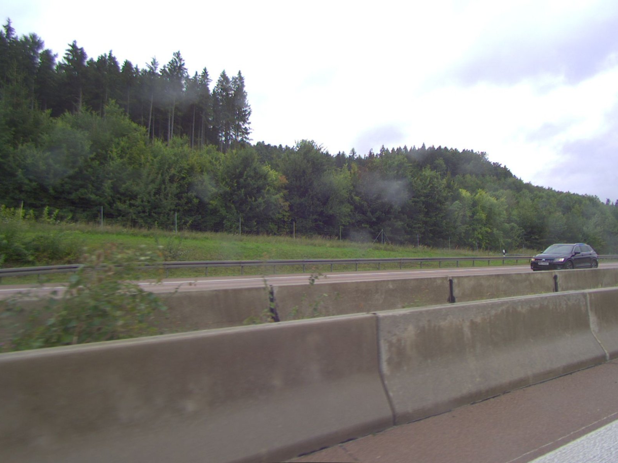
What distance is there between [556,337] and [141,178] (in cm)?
3182

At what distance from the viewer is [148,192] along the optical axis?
3298cm

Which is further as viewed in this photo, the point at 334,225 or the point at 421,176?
the point at 421,176

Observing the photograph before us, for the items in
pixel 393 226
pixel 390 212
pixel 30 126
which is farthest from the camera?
pixel 393 226

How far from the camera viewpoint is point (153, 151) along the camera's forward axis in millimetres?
34626

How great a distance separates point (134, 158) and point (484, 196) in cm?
4591

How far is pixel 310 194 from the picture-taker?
40194mm

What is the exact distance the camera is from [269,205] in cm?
3712

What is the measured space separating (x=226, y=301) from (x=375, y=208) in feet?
129

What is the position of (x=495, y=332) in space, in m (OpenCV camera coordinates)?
(1.96, 1.01, 3.95)

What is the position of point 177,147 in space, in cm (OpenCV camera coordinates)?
(-1264, -777, 3678)

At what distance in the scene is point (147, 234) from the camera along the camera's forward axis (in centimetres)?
2796

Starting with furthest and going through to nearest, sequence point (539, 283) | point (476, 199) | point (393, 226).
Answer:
point (476, 199)
point (393, 226)
point (539, 283)

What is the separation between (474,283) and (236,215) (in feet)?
97.9

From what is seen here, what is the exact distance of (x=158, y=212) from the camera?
105 ft

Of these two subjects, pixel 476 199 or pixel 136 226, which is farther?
pixel 476 199

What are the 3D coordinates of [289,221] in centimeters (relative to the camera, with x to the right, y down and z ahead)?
(-198, -103, 3954)

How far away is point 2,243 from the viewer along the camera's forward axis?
66.9ft

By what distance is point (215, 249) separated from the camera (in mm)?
26746

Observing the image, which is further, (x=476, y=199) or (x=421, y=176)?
(x=476, y=199)

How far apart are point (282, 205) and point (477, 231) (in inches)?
1167

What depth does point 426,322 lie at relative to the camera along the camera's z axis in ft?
11.6

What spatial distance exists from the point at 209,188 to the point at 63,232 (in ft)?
50.6
